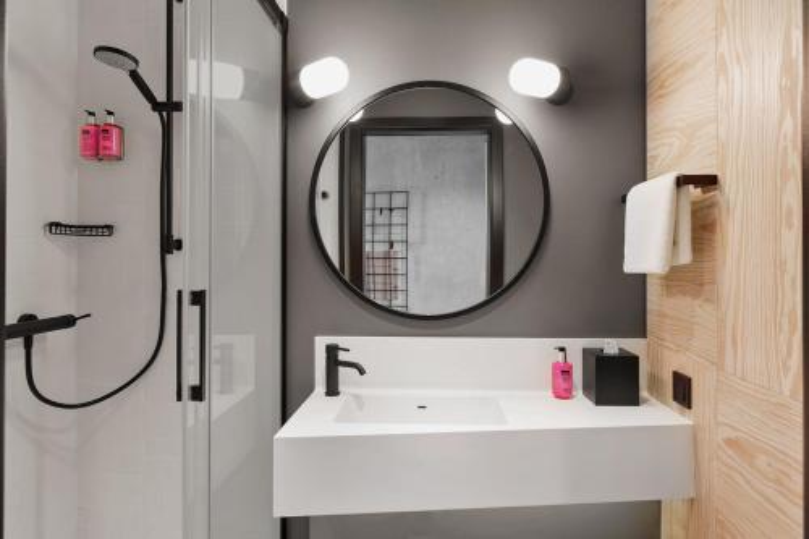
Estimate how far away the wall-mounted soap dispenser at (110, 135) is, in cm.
151.4
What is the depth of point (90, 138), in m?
1.513
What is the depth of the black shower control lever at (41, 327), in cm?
134.6
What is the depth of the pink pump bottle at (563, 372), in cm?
157.5
